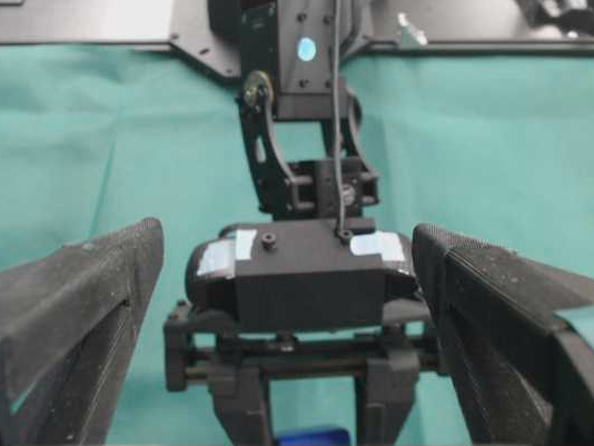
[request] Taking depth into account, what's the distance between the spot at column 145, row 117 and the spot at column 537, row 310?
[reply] 56.0 centimeters.
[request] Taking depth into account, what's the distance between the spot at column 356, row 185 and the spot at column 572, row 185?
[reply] 35.9 centimeters.
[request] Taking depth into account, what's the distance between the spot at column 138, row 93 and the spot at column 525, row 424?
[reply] 57.4 centimeters.
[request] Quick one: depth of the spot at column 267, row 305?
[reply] 25.8 centimeters.
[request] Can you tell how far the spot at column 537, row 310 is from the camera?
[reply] 10.5 centimeters.
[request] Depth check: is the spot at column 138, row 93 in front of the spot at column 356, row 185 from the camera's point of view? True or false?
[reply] False.
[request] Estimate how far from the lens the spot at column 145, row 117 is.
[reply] 62.8 centimeters.
